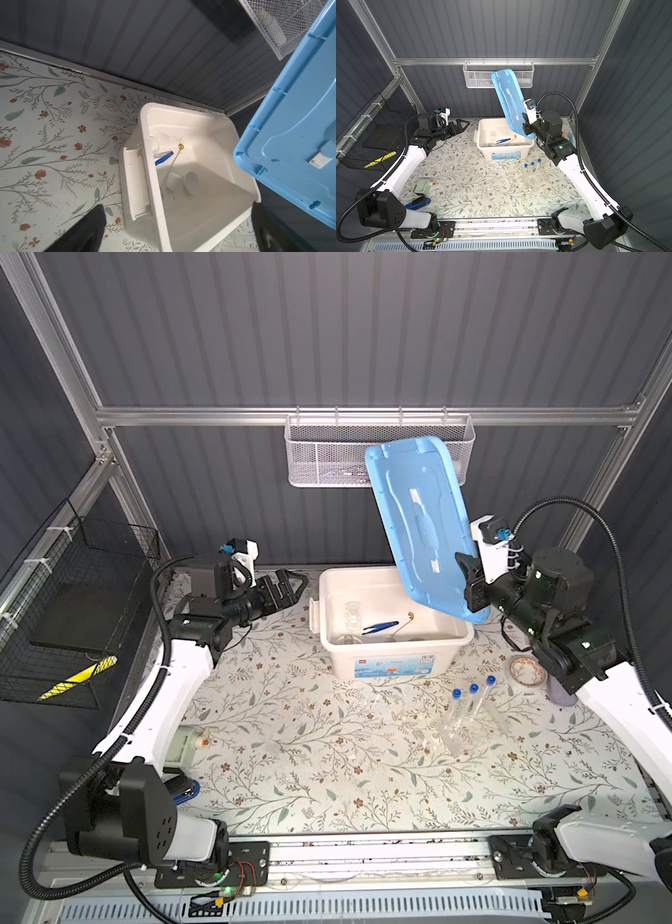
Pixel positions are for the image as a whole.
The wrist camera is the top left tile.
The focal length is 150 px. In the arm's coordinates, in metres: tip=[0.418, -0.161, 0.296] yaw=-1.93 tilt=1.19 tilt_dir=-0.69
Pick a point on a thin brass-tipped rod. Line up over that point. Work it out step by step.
Thin brass-tipped rod: pixel (174, 162)
Spot straight below the gripper: (81, 230)
Gap right in the image ≈ 0.210 m
Gap up in the image ≈ 0.172 m
Image right, in the arm's axes = (cos(yaw), sin(yaw)) = (cos(-1.93), sin(-1.93)) = (-0.352, -0.936)
Image up, in the arm's axes = (-sin(yaw), cos(yaw)) = (0.936, -0.352)
Move = gap right × image right + gap up × image up = 0.210 × (-0.352, -0.936) + 0.172 × (0.936, -0.352) = (0.087, -0.257) m
New position = tip + move = (0.418, -0.161) + (0.087, -0.257) = (0.505, -0.418) m
Distance to move = √(0.087² + (-0.257)²) = 0.271 m
Lined up to begin with (within 0.02 m)? 0.271 ≥ 0.02, so no
